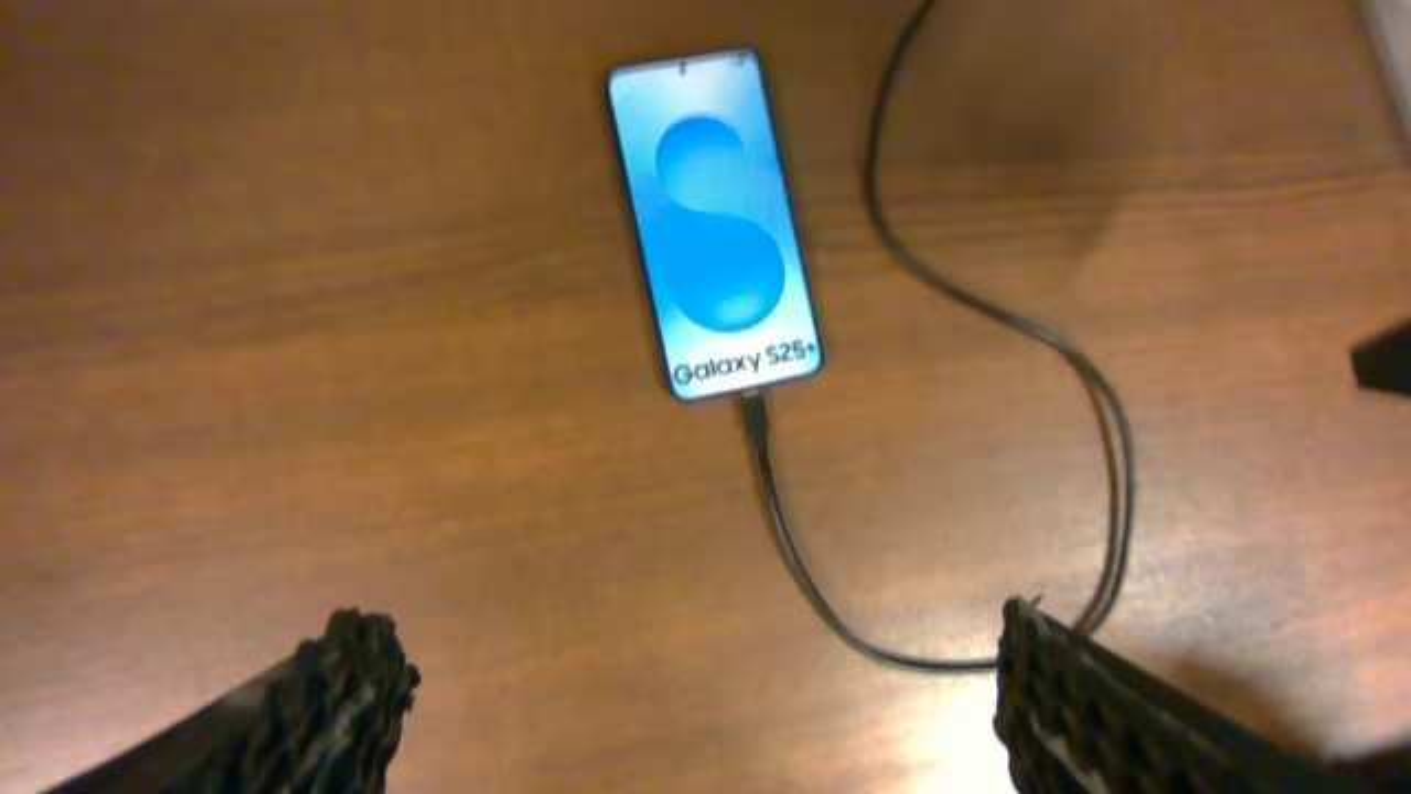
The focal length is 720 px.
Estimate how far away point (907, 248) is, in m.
0.367
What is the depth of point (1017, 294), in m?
0.374
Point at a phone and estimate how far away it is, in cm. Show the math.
Pixel: (697, 146)
Edges: (678, 59), (749, 387)
Apparent size = √((749 − 678)² + (387 − 59)²) = 336 px
Physical size ≈ 16.4 cm
Distance from the camera = focal length × physical size / apparent size = 720 × 16.4 / 336 = 35.1 cm
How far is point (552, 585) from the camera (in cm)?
33.1
